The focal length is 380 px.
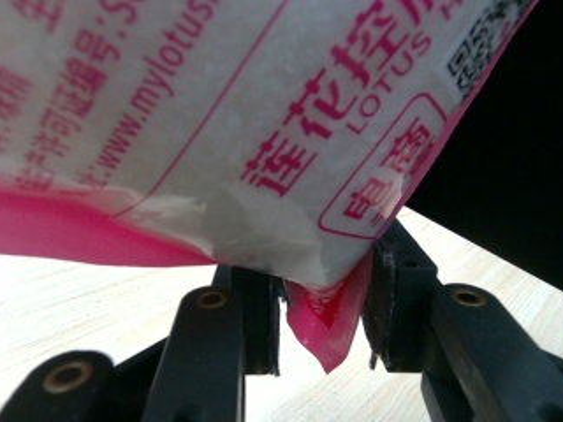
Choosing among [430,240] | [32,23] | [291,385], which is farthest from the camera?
[430,240]

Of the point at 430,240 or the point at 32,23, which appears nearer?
the point at 32,23

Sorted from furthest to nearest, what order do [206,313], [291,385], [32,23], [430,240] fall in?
[430,240] → [291,385] → [206,313] → [32,23]

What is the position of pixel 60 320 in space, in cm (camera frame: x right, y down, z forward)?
(-9.9, 4.9, 17.1)

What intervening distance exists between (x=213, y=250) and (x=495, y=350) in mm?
48

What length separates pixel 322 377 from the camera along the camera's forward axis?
175 millimetres

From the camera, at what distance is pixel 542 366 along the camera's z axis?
0.175 feet

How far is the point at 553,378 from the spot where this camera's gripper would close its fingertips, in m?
0.07

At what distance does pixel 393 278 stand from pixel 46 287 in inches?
7.01

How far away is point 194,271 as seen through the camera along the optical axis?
21.9cm

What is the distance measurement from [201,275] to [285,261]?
15.8cm

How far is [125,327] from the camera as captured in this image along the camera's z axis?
0.17 meters

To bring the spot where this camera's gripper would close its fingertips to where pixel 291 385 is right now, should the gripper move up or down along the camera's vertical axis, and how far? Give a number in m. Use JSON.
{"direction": "down", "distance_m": 0.069}

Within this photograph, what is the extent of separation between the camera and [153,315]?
184 millimetres

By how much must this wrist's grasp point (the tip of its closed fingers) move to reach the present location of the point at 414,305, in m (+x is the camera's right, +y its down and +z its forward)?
(0.016, 0.011, -0.037)

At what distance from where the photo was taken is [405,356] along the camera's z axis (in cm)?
8.0

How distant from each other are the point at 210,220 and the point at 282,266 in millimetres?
17

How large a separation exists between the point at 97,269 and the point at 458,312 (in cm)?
18.9

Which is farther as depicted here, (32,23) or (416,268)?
(416,268)

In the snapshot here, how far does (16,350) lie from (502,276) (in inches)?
11.78

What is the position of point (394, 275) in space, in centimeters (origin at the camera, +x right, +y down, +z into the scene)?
(2.2, 1.3, 7.4)

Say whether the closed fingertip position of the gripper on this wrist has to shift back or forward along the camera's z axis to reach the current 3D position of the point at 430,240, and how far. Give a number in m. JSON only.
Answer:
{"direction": "forward", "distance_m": 0.186}

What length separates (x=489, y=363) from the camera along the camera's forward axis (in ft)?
0.18

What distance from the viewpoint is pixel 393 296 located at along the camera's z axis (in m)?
0.07

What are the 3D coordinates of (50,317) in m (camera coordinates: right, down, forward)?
(-0.104, 0.048, 0.172)

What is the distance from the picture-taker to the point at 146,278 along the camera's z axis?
0.675 feet

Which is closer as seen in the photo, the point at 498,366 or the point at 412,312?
the point at 498,366
